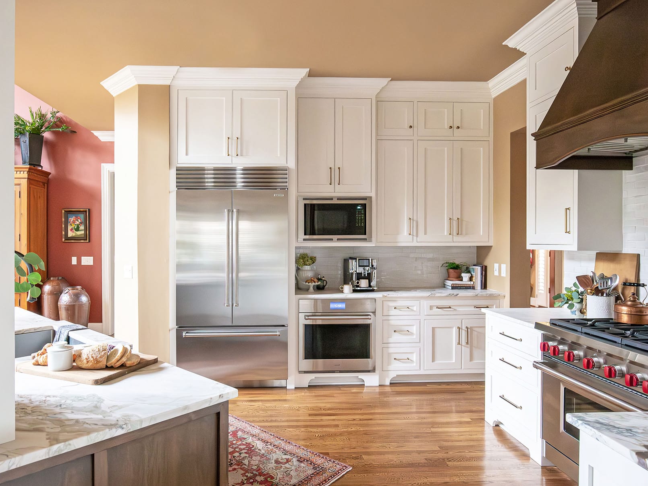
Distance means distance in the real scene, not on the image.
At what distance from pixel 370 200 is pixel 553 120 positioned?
184 cm

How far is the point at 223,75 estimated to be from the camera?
381cm

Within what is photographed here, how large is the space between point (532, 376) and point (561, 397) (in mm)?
277

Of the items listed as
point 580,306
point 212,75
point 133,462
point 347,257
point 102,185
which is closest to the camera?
point 133,462

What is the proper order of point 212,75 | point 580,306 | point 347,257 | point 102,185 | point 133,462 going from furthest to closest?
point 102,185
point 347,257
point 212,75
point 580,306
point 133,462

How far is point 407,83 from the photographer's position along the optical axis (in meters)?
4.21

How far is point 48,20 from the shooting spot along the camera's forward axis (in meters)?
2.87

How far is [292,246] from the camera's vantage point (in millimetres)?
3948

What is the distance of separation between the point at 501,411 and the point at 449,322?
3.80 ft

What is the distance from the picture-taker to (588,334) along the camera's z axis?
2218mm

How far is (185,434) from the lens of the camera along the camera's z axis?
139cm

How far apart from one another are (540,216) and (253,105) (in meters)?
2.42

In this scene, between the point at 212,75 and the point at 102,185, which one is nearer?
the point at 212,75

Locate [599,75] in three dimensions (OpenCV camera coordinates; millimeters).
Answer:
(1329, -813, 2263)

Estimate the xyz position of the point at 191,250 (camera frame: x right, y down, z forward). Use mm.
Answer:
(-1129, 63, 3792)

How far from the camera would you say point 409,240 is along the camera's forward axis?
4278 millimetres

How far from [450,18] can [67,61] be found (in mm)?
2928

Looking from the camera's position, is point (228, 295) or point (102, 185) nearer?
point (228, 295)

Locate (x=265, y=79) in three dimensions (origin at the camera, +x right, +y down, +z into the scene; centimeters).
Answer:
(-51, -140, 387)

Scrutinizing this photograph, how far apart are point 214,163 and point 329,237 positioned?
3.95ft

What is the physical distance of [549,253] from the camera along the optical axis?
526 centimetres

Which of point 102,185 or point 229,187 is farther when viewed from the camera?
point 102,185

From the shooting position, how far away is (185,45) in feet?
10.9
